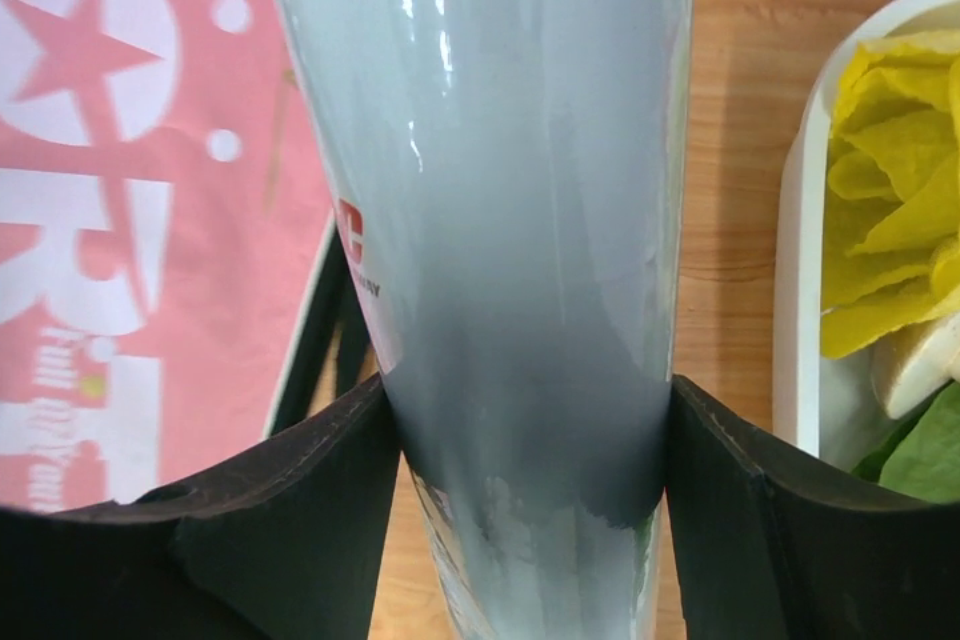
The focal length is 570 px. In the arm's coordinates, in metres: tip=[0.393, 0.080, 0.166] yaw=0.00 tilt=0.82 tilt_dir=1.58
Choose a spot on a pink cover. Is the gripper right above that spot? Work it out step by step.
Pink cover: at (151, 200)
Going straight down, the gripper lands at: (505, 385)
Error right in the image ~ -0.184 m
Error up in the image ~ 0.069 m
Image right, in the arm's axes = (cos(yaw), sin(yaw)) = (cos(0.00), sin(0.00)) = (1.000, 0.000)
Image up, in the arm's axes = (-sin(yaw), cos(yaw)) = (0.000, 1.000)
Move = error right * image right + error up * image up = -0.184 * (1.000, 0.000) + 0.069 * (0.000, 1.000) = (-0.184, 0.069) m
New position = tip + move = (0.393, 0.080) + (-0.184, 0.069) = (0.209, 0.149) m
Length of the move = sqrt((-0.184)**2 + 0.069**2) = 0.197 m
Lined up (within 0.02 m)? 0.197 >= 0.02, so no
